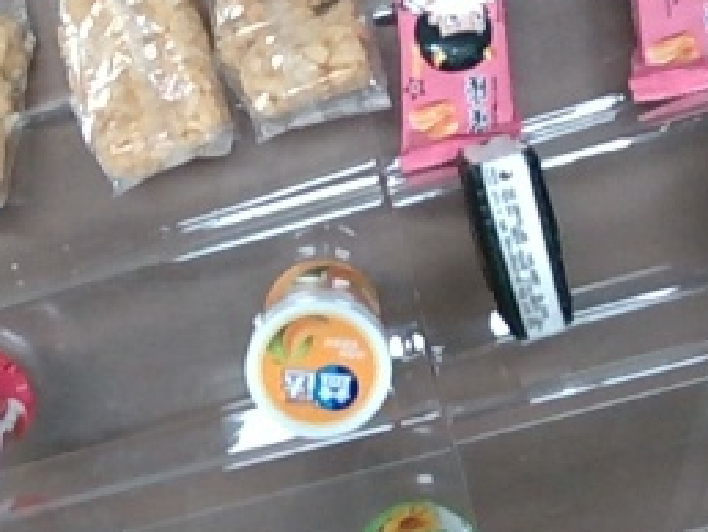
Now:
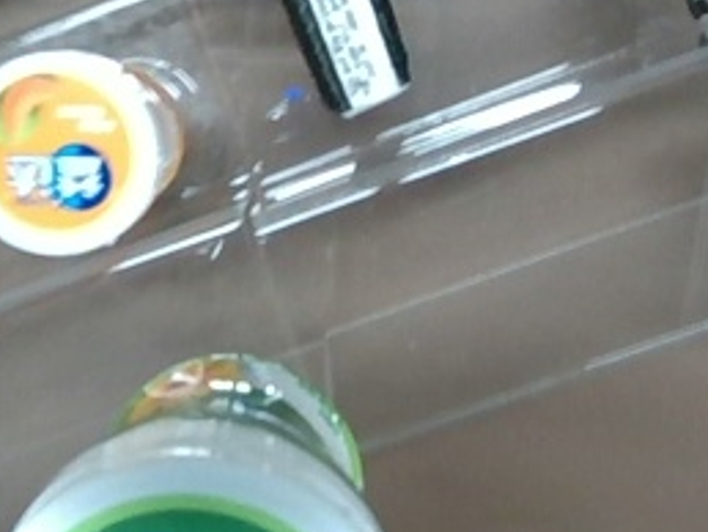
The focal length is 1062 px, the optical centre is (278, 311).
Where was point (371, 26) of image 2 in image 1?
[548, 281]
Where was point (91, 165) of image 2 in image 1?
[345, 380]
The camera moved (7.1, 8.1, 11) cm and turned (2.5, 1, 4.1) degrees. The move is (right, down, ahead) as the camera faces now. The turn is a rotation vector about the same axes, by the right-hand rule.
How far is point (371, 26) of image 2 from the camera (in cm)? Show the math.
Same point in image 1: (548, 281)
Lens distortion: small
Without the rotation = (548, 281) rotated by (-2.5, -1, -4.1) degrees = (527, 309)
Disparity in y = 309 - 26 = 283 px
Pixels from centre = 309 - 311 = -2 px
Depth = (focal length × move down - pixels from centre × move ahead) / disparity = (1062 × 8.1 - (-2) × 11) / 283 = (8602.2 - (-22)) / 283 = 8624.2 / 283 = 30.5 cm
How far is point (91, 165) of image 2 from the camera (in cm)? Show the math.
Same point in image 1: (345, 380)
Lens distortion: small
Without the rotation = (345, 380) rotated by (-2.5, -1, -4.1) degrees = (333, 422)
Disparity in y = 422 - 165 = 257 px
Pixels from centre = 422 - 311 = 111 px
Depth = (focal length × move down - pixels from centre × move ahead) / disparity = (1062 × 8.1 - 111 × 11) / 257 = (8602.2 - 1221) / 257 = 7381.2 / 257 = 28.7 cm
